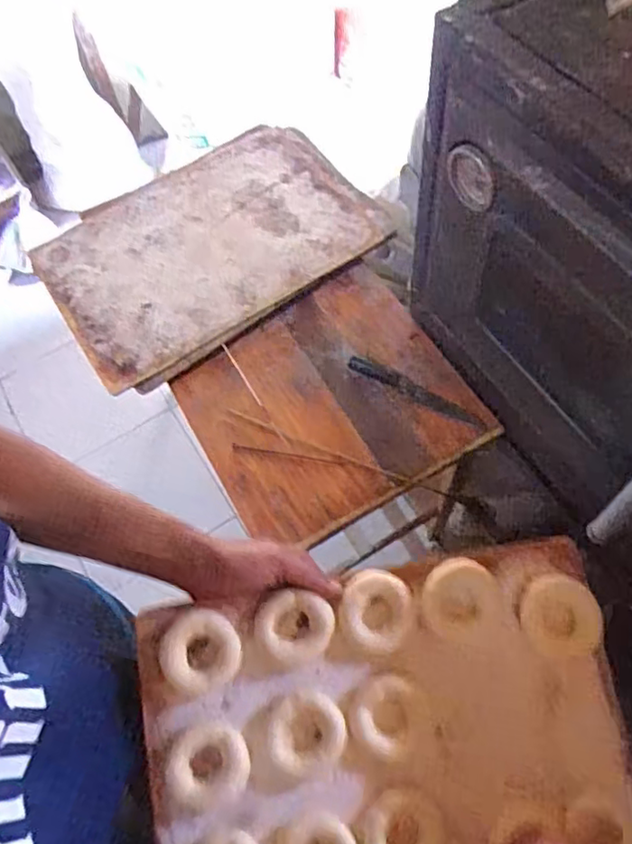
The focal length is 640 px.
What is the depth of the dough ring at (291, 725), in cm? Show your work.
Endpoints: (307, 691), (307, 777)
Physical size ~ 7.3 cm
Apparent size = 777 - 691 = 86 px
Depth = focal length * physical size / apparent size = 640 * 7.3 / 86 = 54.3 cm
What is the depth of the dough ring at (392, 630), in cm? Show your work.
Endpoints: (374, 569), (374, 656)
Physical size ~ 7.8 cm
Apparent size = 656 - 569 = 87 px
Depth = focal length * physical size / apparent size = 640 * 7.8 / 87 = 57.4 cm
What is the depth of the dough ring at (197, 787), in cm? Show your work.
Endpoints: (205, 724), (205, 810)
Physical size ~ 7.3 cm
Apparent size = 810 - 724 = 86 px
Depth = focal length * physical size / apparent size = 640 * 7.3 / 86 = 54.3 cm
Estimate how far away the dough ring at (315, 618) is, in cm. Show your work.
Endpoints: (254, 629), (334, 629)
Physical size ~ 7.2 cm
Apparent size = 334 - 254 = 80 px
Depth = focal length * physical size / apparent size = 640 * 7.2 / 80 = 57.6 cm
